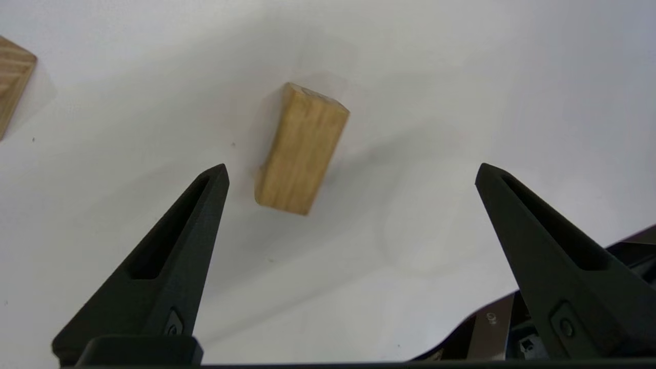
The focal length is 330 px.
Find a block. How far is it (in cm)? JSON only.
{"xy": [302, 148], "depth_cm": 15.9}
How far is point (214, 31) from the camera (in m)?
0.157
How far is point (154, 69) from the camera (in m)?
0.158
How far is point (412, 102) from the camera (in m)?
0.195
